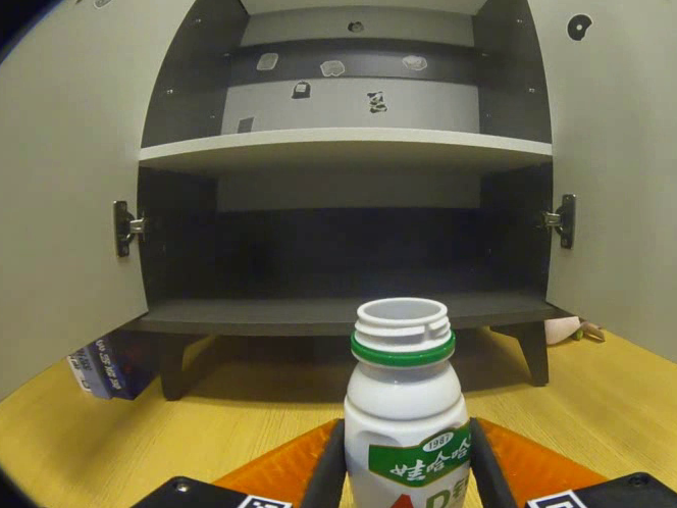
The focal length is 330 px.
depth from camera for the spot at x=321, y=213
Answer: 23in
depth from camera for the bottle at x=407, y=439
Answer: 4in
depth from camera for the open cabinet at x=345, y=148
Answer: 13in
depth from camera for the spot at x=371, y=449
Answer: 4in
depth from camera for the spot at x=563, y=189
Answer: 11in
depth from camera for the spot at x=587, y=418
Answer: 10in
